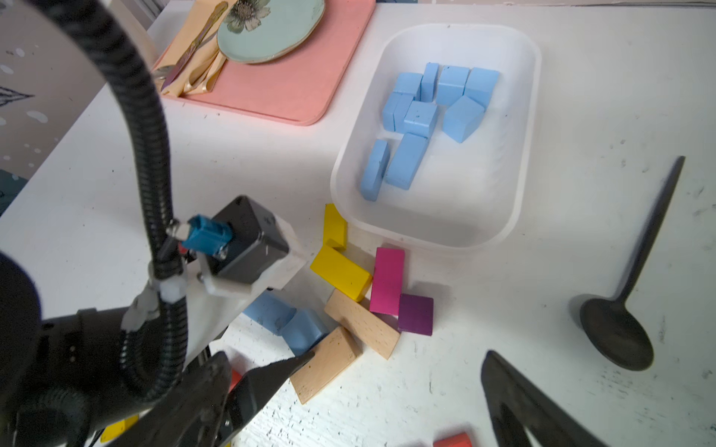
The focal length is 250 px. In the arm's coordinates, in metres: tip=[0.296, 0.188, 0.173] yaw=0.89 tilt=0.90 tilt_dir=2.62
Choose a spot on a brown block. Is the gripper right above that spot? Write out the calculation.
Brown block: at (366, 326)
Spot straight below the gripper: (388, 350)
Error right in the picture ≈ -0.019 m
Error up in the picture ≈ 0.018 m
Picture right, in the arm's axes = (cos(yaw), sin(yaw)) = (cos(0.89), sin(0.89)) = (0.629, 0.777)
Picture up, in the arm's axes = (-sin(yaw), cos(yaw)) = (-0.777, 0.629)
Move = error right · picture right + error up · picture up = -0.019 · (0.629, 0.777) + 0.018 · (-0.777, 0.629) = (-0.026, -0.003) m
Target = tip + move = (0.296, 0.188) + (-0.026, -0.003) = (0.270, 0.185) m
Distance to move = √((-0.026)² + (-0.003)²) = 0.026 m
Lined up (within 0.02 m)? 0.026 ≥ 0.02, so no
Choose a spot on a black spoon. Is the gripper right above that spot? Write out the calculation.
Black spoon: at (617, 336)
Spot straight below the gripper: (388, 350)
Error right in the picture ≈ 0.179 m
Error up in the picture ≈ 0.012 m
Picture right, in the arm's axes = (cos(yaw), sin(yaw)) = (cos(0.89), sin(0.89)) = (0.629, 0.777)
Picture up, in the arm's axes = (-sin(yaw), cos(yaw)) = (-0.777, 0.629)
Move = error right · picture right + error up · picture up = 0.179 · (0.629, 0.777) + 0.012 · (-0.777, 0.629) = (0.103, 0.147) m
Target = tip + move = (0.296, 0.188) + (0.103, 0.147) = (0.399, 0.335) m
Distance to move = √(0.103² + 0.147²) = 0.179 m
Lined up (within 0.02 m)? 0.179 ≥ 0.02, so no
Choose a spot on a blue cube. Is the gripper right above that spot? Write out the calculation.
Blue cube: at (461, 121)
Spot straight below the gripper: (388, 350)
Error right in the picture ≈ 0.090 m
Error up in the picture ≈ 0.213 m
Picture right, in the arm's axes = (cos(yaw), sin(yaw)) = (cos(0.89), sin(0.89)) = (0.629, 0.777)
Picture up, in the arm's axes = (-sin(yaw), cos(yaw)) = (-0.777, 0.629)
Move = error right · picture right + error up · picture up = 0.090 · (0.629, 0.777) + 0.213 · (-0.777, 0.629) = (-0.109, 0.204) m
Target = tip + move = (0.296, 0.188) + (-0.109, 0.204) = (0.187, 0.392) m
Distance to move = √((-0.109)² + 0.204²) = 0.231 m
Lined up (within 0.02 m)? 0.231 ≥ 0.02, so no
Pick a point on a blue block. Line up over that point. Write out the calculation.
Blue block: at (404, 166)
Spot straight below the gripper: (388, 350)
Error right in the picture ≈ 0.026 m
Error up in the picture ≈ 0.176 m
Picture right, in the arm's axes = (cos(yaw), sin(yaw)) = (cos(0.89), sin(0.89)) = (0.629, 0.777)
Picture up, in the arm's axes = (-sin(yaw), cos(yaw)) = (-0.777, 0.629)
Move = error right · picture right + error up · picture up = 0.026 · (0.629, 0.777) + 0.176 · (-0.777, 0.629) = (-0.120, 0.131) m
Target = tip + move = (0.296, 0.188) + (-0.120, 0.131) = (0.176, 0.319) m
Distance to move = √((-0.120)² + 0.131²) = 0.178 m
Lined up before the move (within 0.02 m)? 0.178 ≥ 0.02, so no
